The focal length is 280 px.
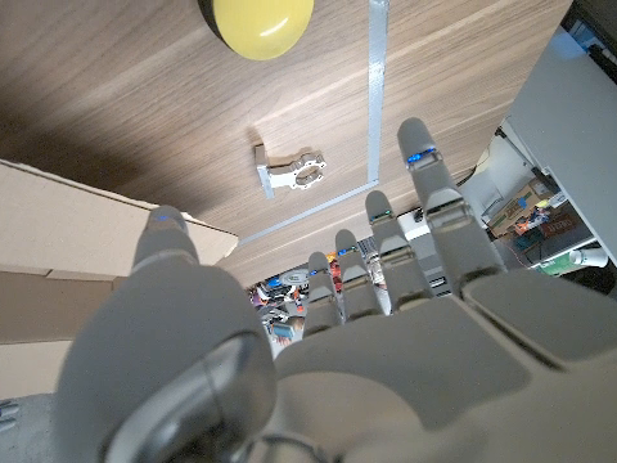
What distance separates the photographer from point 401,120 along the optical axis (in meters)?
0.411

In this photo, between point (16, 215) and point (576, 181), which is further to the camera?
point (576, 181)

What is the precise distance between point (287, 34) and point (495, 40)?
0.883 feet

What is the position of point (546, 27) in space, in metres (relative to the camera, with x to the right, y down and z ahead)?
(0.270, -0.213, 0.362)

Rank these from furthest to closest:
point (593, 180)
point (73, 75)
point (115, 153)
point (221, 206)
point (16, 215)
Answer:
1. point (593, 180)
2. point (221, 206)
3. point (115, 153)
4. point (73, 75)
5. point (16, 215)

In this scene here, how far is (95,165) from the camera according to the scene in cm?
29.1

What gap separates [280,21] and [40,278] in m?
0.476

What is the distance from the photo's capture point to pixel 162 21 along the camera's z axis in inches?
8.32

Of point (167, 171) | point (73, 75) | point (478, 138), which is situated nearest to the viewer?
point (73, 75)

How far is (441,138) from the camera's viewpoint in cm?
48.8

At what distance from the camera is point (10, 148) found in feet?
0.800

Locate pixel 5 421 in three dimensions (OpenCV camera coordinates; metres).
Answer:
(-0.536, 0.308, 0.446)

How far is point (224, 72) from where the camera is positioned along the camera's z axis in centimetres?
26.1

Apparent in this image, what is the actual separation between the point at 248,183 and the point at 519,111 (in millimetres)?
1707

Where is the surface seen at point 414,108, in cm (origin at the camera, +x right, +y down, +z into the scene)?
(13.9, -15.0, 40.2)

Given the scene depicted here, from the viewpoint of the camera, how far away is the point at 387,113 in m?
0.389

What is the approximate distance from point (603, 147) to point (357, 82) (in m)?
1.768

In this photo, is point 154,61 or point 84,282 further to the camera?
point 84,282

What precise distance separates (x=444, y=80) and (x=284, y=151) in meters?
0.211

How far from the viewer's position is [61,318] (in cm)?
39.7

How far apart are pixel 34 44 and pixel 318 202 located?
0.405 metres

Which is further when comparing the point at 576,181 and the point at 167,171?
the point at 576,181

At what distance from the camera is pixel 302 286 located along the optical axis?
1.160 meters
